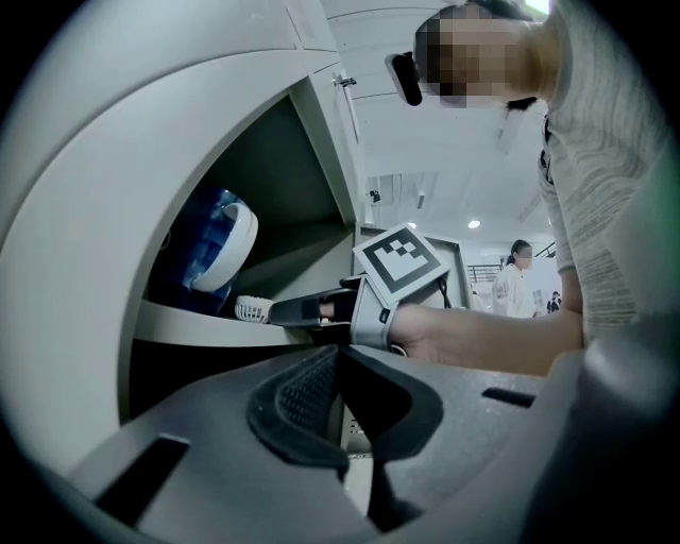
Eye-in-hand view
Looking through the camera, the spot at pixel (293, 372) is about 6.8cm away.
Taking the spot at pixel (258, 327) as the reference, the spot at pixel (321, 187) is farther away by 12.1cm.
The scene depth at the spot at pixel (385, 147) is 132.6cm.
The spot at pixel (321, 187) lies at a distance from the spot at pixel (215, 334) of about 25.1cm.
The distance between the lens and the spot at pixel (215, 334) is 8.9cm.
Seen from the camera, the spot at pixel (375, 163) lies at a depth of 138.9cm.
The z-distance from the camera to the spot at pixel (371, 141) is 132.4cm.
